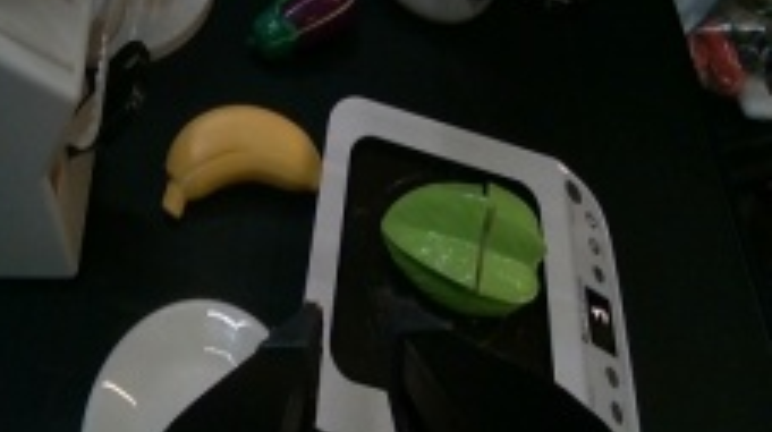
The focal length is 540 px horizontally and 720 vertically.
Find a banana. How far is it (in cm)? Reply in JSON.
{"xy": [246, 147], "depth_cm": 28.9}
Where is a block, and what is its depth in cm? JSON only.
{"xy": [1, 56], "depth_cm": 17.7}
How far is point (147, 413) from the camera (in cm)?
23.8
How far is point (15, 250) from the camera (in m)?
0.240
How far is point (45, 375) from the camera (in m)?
0.243
